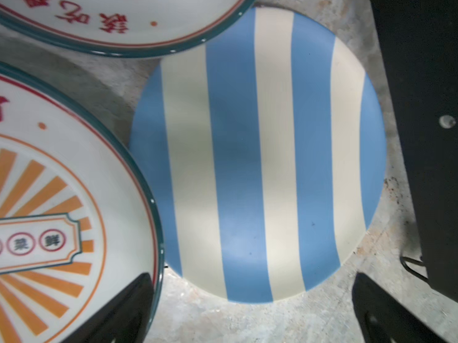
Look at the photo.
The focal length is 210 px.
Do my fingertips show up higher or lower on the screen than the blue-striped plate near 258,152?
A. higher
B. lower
B. lower
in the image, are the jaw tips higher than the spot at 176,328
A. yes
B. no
A. yes
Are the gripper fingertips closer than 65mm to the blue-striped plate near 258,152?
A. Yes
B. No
B. No
